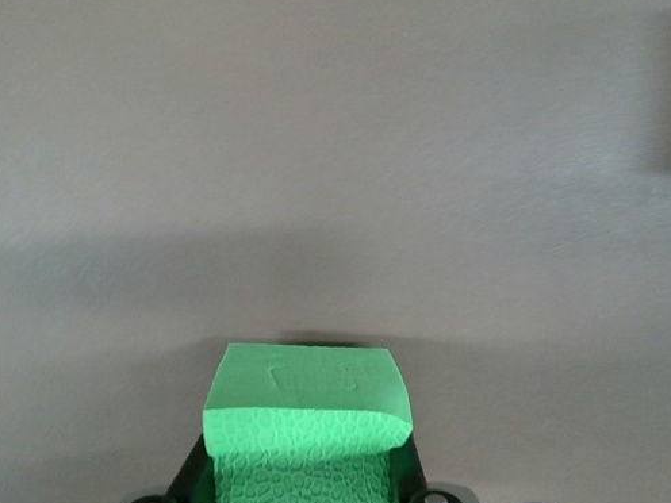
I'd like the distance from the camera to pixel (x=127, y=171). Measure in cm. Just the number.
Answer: 22.3
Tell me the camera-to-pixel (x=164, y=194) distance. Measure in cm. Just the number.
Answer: 22.3
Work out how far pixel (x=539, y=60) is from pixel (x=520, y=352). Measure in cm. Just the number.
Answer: 11.9
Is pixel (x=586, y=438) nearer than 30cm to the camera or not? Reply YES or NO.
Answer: YES
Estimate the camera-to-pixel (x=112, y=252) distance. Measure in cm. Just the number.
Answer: 22.6
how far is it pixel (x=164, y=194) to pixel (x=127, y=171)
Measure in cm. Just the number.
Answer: 1.8
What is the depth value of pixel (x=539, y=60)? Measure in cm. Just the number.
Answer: 20.9
